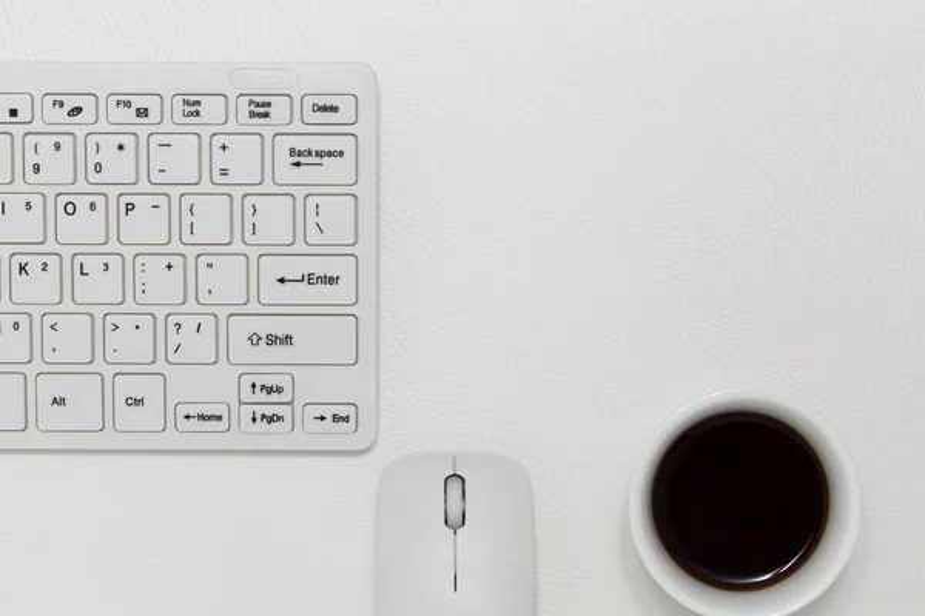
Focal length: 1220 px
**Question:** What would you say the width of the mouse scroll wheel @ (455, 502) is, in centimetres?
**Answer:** 0.6

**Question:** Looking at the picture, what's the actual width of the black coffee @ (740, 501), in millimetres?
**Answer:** 52

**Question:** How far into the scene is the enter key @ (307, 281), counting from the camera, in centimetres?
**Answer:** 36.3

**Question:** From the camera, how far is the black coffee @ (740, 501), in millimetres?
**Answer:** 358

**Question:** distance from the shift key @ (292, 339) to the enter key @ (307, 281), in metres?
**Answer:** 0.018

